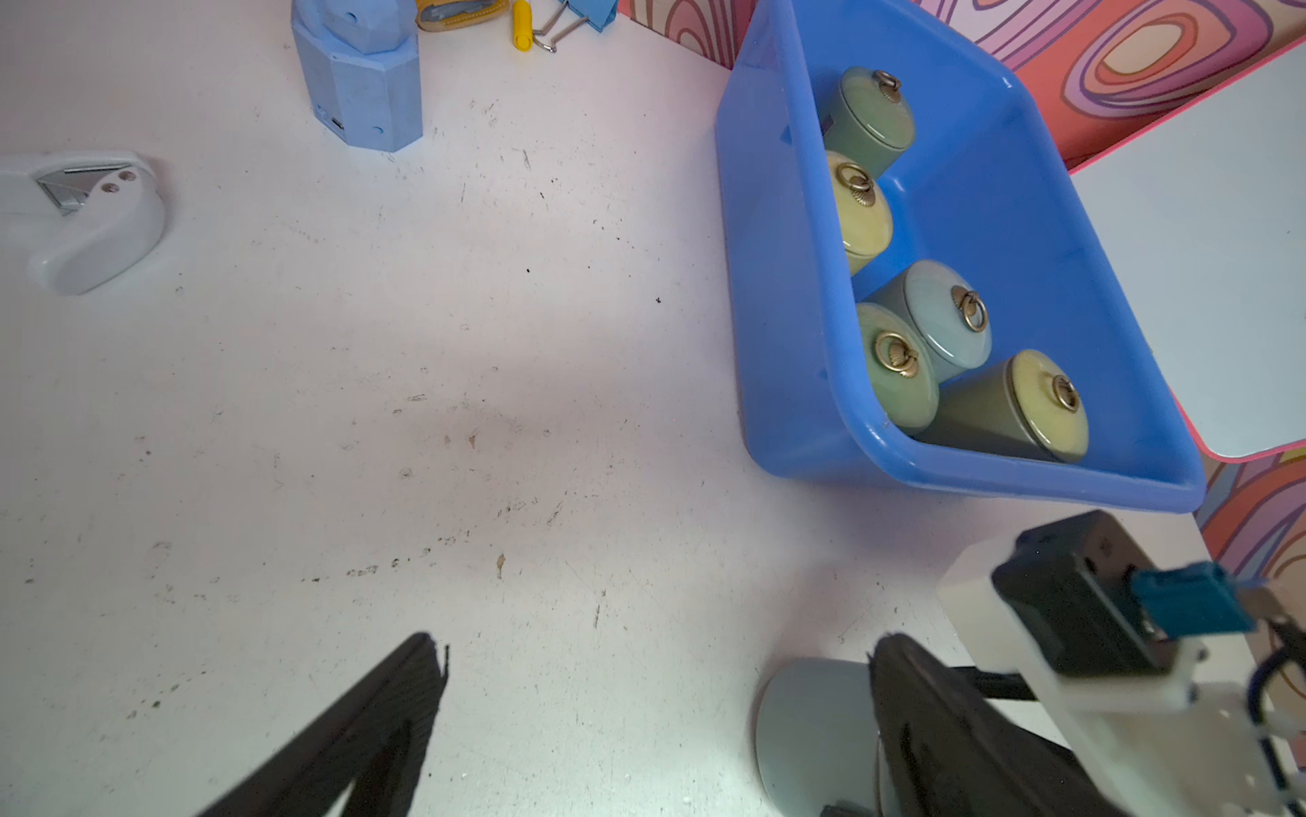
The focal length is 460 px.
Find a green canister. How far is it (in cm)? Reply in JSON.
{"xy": [868, 123], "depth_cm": 36.6}
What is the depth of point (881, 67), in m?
0.417
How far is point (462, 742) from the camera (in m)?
0.201
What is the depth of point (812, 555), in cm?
30.7
